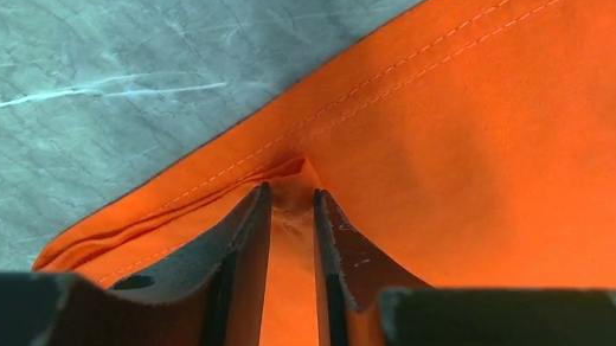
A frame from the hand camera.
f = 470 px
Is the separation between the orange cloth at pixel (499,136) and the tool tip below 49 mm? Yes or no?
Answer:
No
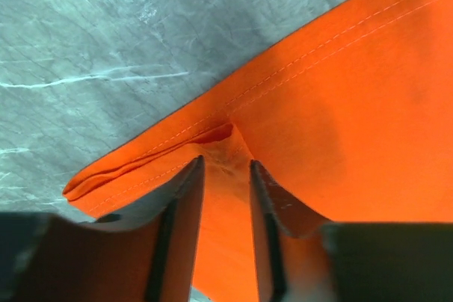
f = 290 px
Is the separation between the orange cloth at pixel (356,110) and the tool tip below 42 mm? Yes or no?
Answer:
No
